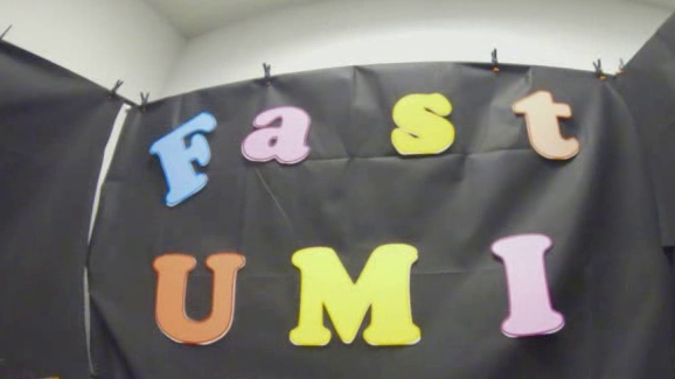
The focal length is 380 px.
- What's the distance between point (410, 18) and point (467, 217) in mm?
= 1523
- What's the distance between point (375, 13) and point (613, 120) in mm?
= 1507
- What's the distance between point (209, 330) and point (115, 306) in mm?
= 367
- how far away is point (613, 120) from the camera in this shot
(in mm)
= 987
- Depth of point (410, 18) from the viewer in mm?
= 1899
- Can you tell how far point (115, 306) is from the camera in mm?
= 1002
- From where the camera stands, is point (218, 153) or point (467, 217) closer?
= point (467, 217)
